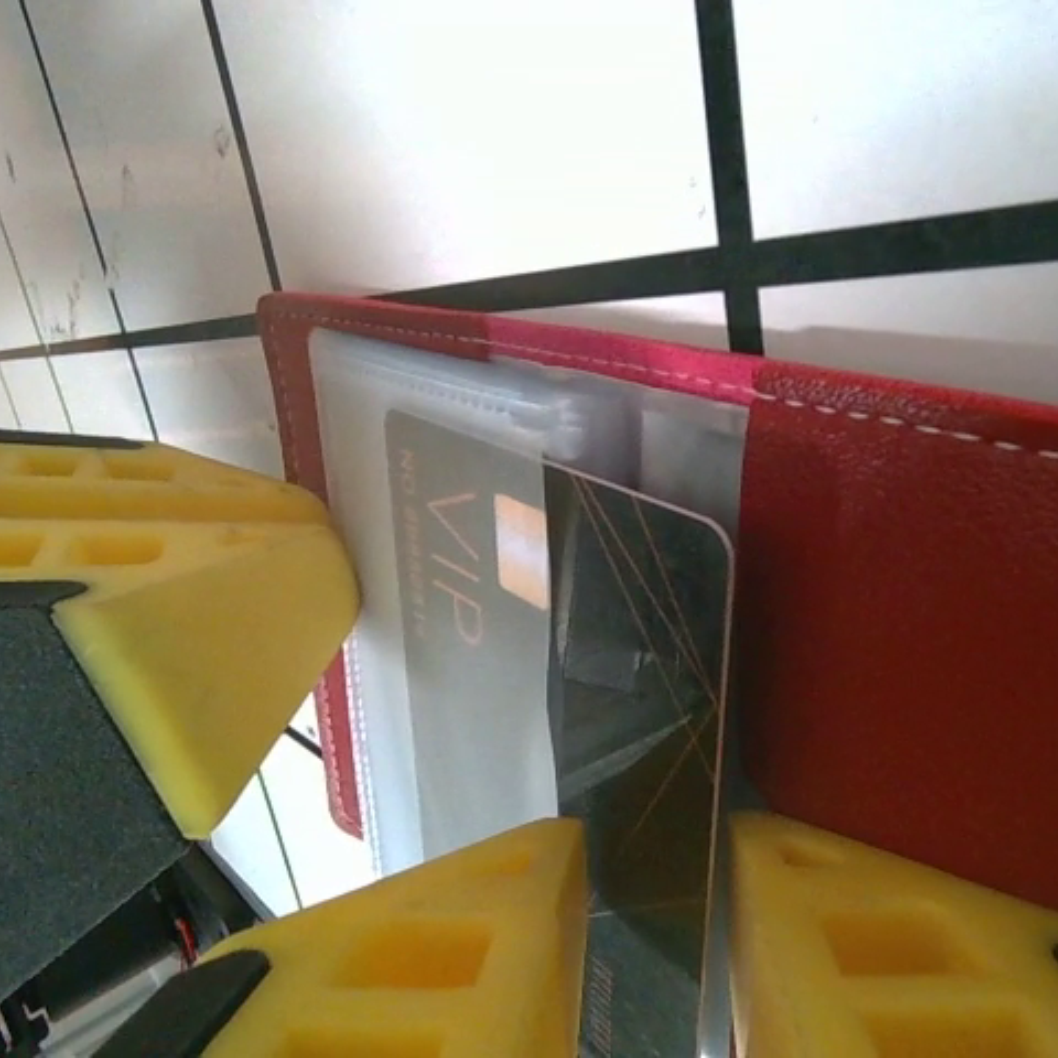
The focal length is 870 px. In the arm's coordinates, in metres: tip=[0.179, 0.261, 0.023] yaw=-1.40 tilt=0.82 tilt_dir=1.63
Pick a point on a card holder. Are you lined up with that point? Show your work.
Card holder: pixel (1039, 633)
Going straight down, the gripper lands at: (653, 859)
Error right in the picture ≈ 0.033 m
Error up in the picture ≈ 0.036 m
Picture right, in the arm's axes = (cos(yaw), sin(yaw)) = (cos(-1.40), sin(-1.40)) = (0.170, -0.985)
Picture up, in the arm's axes = (-sin(yaw), cos(yaw)) = (0.985, 0.170)
Move = error right · picture right + error up · picture up = 0.033 · (0.170, -0.985) + 0.036 · (0.985, 0.170) = (0.041, -0.026) m
New position = tip + move = (0.179, 0.261) + (0.041, -0.026) = (0.220, 0.235) m
Length of the move = √(0.041² + (-0.026)²) = 0.049 m
Lined up (within 0.02 m)? 0.049 ≥ 0.02, so no
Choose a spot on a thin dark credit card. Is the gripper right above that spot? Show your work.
Thin dark credit card: pixel (642, 567)
Going straight down, the gripper lands at: (653, 859)
Error right in the picture ≈ -0.001 m
Error up in the picture ≈ 0.034 m
Picture right, in the arm's axes = (cos(yaw), sin(yaw)) = (cos(-1.40), sin(-1.40)) = (0.170, -0.985)
Picture up, in the arm's axes = (-sin(yaw), cos(yaw)) = (0.985, 0.170)
Move = error right · picture right + error up · picture up = -0.001 · (0.170, -0.985) + 0.034 · (0.985, 0.170) = (0.033, 0.007) m
New position = tip + move = (0.179, 0.261) + (0.033, 0.007) = (0.212, 0.268) m
Length of the move = √(0.033² + 0.007²) = 0.034 m
Lined up (within 0.02 m)? 0.034 ≥ 0.02, so no
